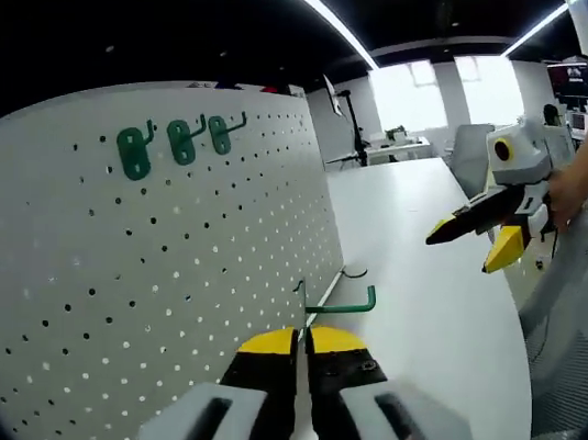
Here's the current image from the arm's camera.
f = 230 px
The surface at (x=158, y=303) lies at roughly 165mm from the camera.
The real-world distance between the surface at (x=200, y=296) and the surface at (x=250, y=245) is approximately 88mm.
Taking depth into account, the surface at (x=484, y=150) and the surface at (x=158, y=303) are 1186mm apart.
The z-distance from the camera to the surface at (x=200, y=296) is 204mm.
The estimated distance from the surface at (x=377, y=82) to the surface at (x=355, y=77) is 555mm.
